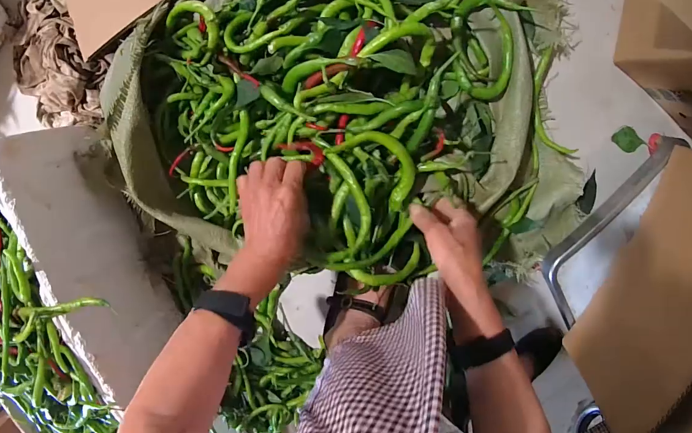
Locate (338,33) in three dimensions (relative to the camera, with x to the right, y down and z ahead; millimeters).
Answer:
(0, -225, 425)

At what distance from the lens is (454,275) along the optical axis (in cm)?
35.5

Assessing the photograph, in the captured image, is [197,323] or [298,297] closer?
[197,323]

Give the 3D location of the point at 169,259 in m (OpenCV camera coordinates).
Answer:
(-0.302, 0.071, 0.594)

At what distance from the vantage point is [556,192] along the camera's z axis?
0.483m

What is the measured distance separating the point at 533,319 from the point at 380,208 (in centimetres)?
34.3

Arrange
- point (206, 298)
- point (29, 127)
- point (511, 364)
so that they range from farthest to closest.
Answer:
point (29, 127)
point (206, 298)
point (511, 364)

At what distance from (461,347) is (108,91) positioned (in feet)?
1.799

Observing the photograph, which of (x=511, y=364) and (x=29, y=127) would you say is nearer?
(x=511, y=364)

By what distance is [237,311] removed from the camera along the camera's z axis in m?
0.343

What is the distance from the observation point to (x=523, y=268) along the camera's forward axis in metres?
0.498

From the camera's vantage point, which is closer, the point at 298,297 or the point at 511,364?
the point at 511,364

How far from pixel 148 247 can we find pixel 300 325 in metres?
0.287

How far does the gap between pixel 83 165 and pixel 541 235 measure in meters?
0.702

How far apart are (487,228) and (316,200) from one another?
0.257m

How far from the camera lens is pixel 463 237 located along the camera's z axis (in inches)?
14.85

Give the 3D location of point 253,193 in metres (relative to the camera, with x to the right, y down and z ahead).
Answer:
(-0.103, -0.026, 0.416)

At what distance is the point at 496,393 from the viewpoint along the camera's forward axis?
305 mm

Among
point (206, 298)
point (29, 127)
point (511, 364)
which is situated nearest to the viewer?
point (511, 364)

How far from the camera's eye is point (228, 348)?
333mm

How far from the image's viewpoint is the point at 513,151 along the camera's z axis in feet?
1.484

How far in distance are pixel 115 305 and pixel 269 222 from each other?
0.961ft

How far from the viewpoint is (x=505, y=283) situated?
56.7cm
